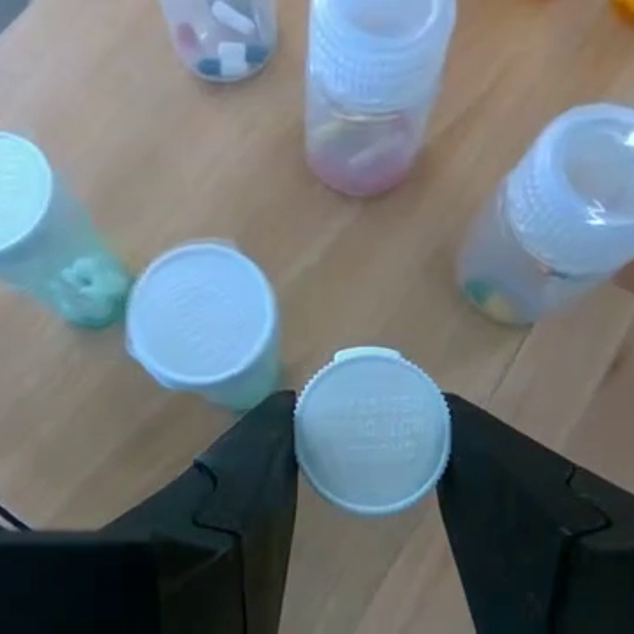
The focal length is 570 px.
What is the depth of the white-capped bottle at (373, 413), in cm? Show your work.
True size ≈ 2.6 cm
Opposite edges: (373, 347), (373, 515)
Apparent size = 515 - 347 = 168 px
Depth = focal length × true size / apparent size = 570 × 2.6 / 168 = 8.8 cm
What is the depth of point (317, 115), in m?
0.15
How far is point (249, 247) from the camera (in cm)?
17.1
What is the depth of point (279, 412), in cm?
9.4
